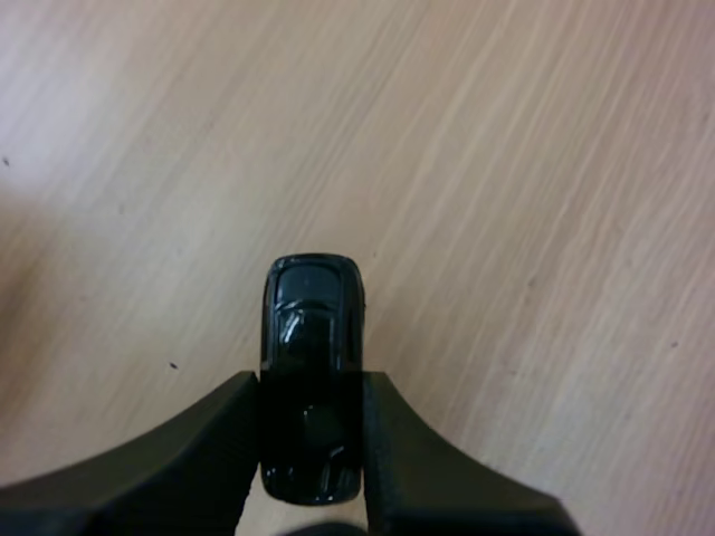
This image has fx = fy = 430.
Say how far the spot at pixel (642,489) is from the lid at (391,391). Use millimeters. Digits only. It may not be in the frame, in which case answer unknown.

unknown

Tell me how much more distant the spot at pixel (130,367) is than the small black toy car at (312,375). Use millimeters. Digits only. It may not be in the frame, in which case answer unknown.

41

